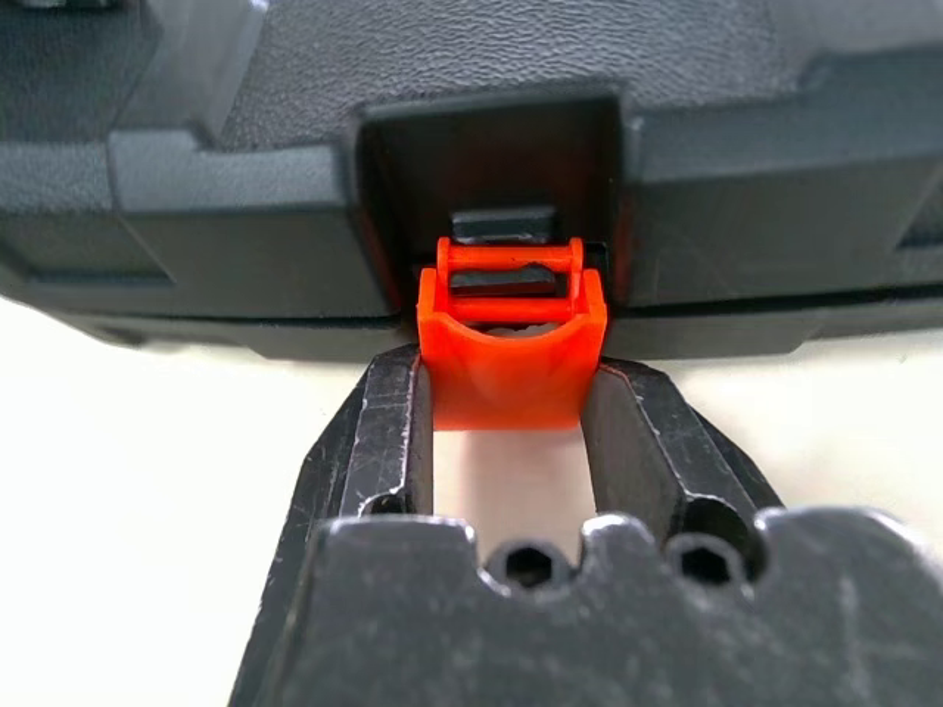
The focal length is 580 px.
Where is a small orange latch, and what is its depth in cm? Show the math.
Pixel: (512, 346)
Edges: (419, 334), (604, 334)
Span in the image = 604 - 419 = 185 px
Actual span ≈ 2.7 cm
Depth = focal length * actual span / span in the image = 580 * 2.7 / 185 = 8.5 cm
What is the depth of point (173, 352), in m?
0.14
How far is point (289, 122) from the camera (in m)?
0.07
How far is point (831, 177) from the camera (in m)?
0.06
